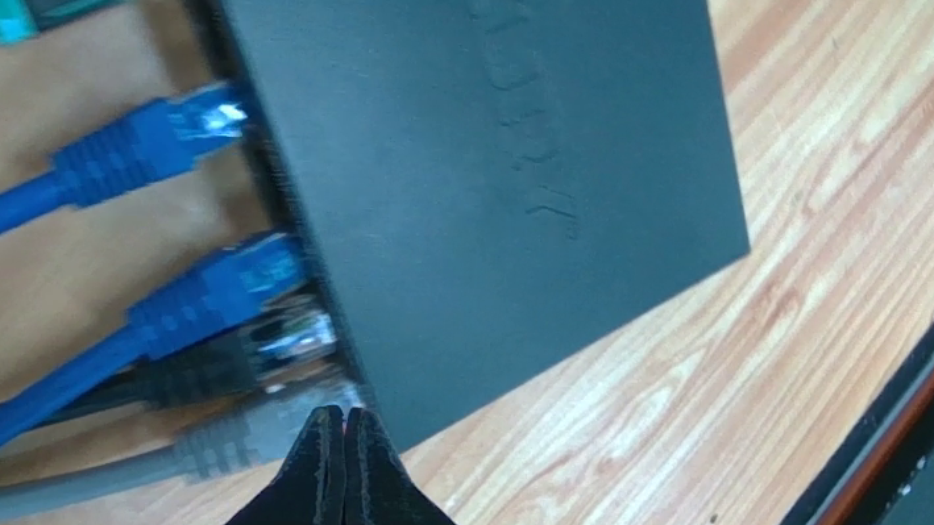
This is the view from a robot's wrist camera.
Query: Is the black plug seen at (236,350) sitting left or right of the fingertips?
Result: Left
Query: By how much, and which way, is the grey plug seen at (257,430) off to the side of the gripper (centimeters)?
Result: 1.8 centimeters to the left
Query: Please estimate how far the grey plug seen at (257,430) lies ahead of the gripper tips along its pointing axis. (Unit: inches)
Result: 0.5 inches
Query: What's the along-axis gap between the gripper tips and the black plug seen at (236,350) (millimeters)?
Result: 20 millimeters
